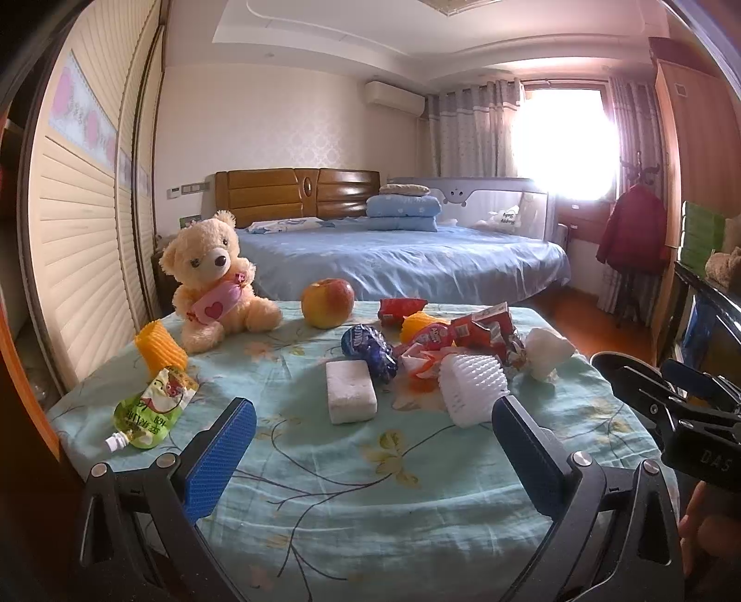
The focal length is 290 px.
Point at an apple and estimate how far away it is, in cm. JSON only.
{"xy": [327, 304], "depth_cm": 44.2}
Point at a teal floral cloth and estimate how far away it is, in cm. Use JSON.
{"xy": [371, 463], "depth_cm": 21.7}
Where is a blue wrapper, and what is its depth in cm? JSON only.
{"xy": [368, 350], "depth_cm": 33.5}
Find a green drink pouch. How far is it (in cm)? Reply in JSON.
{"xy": [151, 408], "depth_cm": 21.9}
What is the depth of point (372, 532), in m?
0.157
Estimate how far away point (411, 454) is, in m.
0.226
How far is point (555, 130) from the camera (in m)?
2.020
